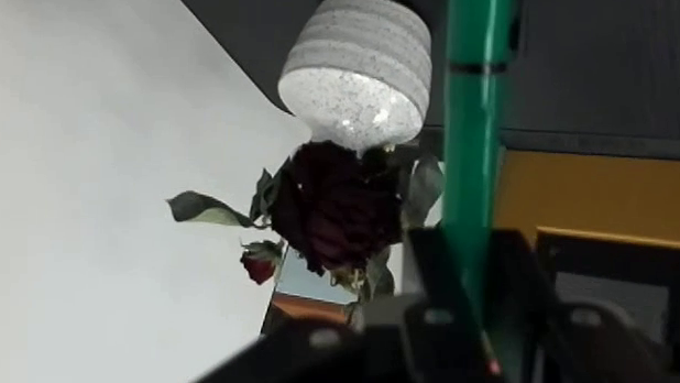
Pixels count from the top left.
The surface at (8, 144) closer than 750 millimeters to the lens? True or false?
true
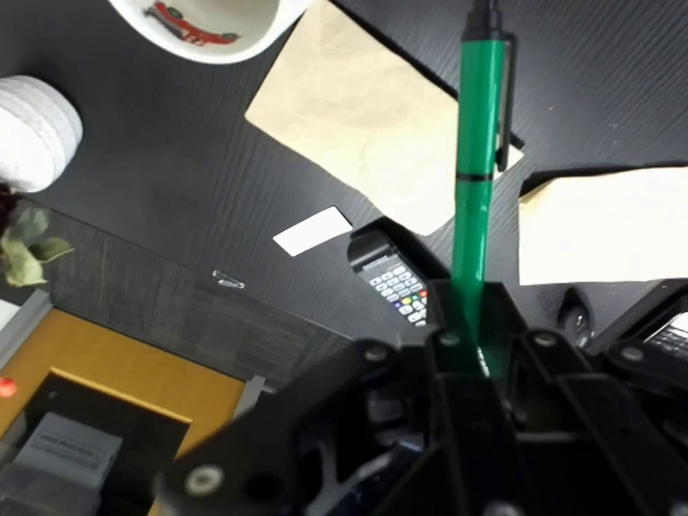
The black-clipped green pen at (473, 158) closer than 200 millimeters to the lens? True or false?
true
